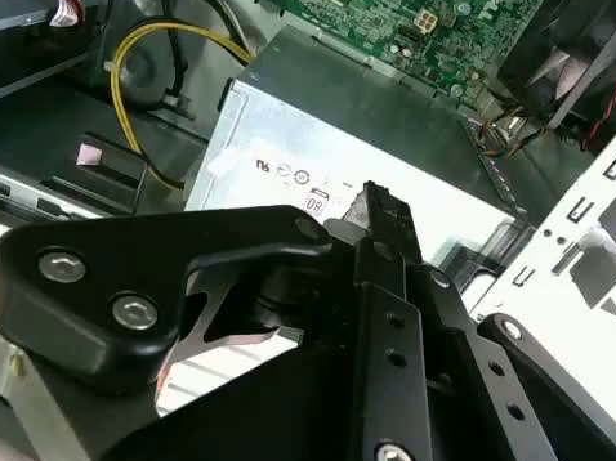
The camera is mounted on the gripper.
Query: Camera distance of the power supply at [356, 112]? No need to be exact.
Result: roughly 24 centimeters
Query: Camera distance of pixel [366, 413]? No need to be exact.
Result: roughly 7 centimeters
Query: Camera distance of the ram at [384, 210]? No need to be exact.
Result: roughly 15 centimeters
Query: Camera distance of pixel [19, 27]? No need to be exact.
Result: roughly 26 centimeters
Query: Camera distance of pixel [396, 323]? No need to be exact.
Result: roughly 10 centimeters
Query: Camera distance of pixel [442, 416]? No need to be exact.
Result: roughly 9 centimeters
